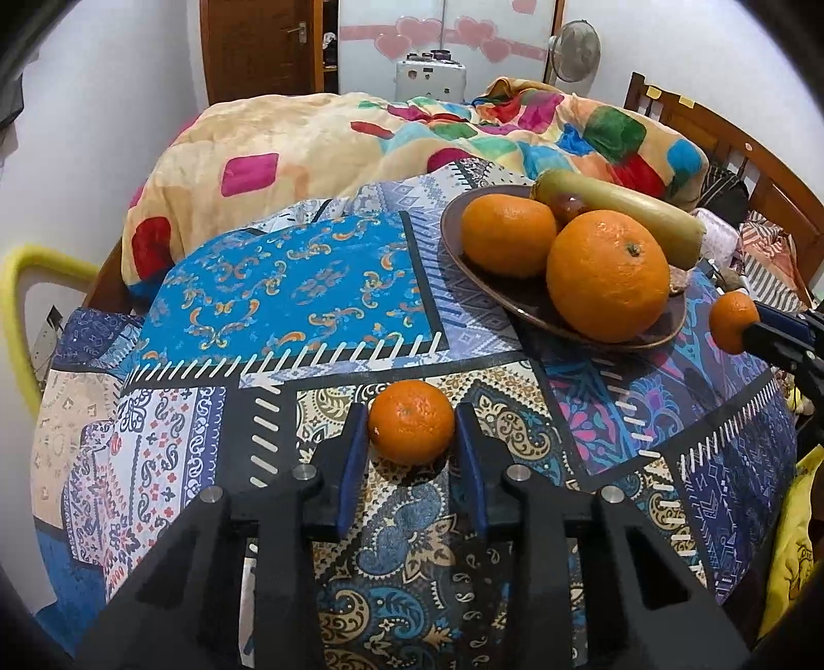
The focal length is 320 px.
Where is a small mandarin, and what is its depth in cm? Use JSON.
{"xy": [410, 422], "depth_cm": 10.8}
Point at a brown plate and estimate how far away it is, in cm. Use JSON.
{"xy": [453, 241], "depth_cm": 19.3}
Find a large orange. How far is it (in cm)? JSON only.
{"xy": [608, 275], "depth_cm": 11.4}
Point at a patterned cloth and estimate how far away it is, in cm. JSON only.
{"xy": [289, 304], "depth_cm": 18.0}
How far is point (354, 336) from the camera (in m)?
0.167
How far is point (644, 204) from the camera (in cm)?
13.2
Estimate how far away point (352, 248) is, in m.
0.214
